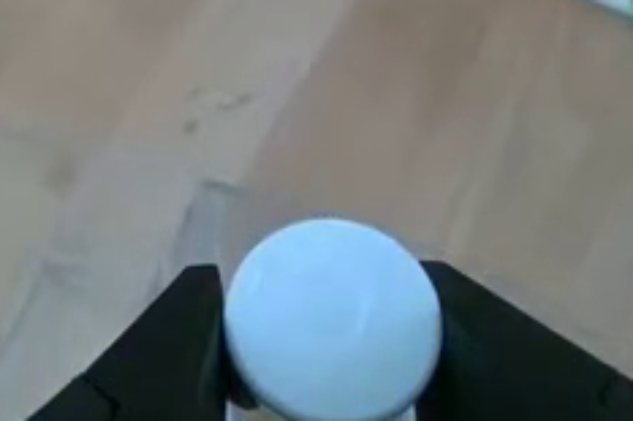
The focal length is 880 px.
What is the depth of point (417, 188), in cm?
28.2
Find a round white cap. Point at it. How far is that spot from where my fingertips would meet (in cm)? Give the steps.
Where the fingertips would meet: at (311, 296), depth ≈ 11.0 cm
Round white cap: at (335, 305), depth ≈ 9.0 cm
Forward = object depth - fingertip depth = 9.0 - 11.0 = -2.0 cm
Right of the fingertips ≈ 0.1 cm
Down from the fingertips ≈ -0.2 cm
Distance = sqrt(forward^2 + right^2 + down^2) = sqrt((-2.0)^2 + 0.1^2 + (-0.2)^2) = 2.0 cm
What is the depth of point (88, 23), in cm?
31.6
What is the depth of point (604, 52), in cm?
30.4
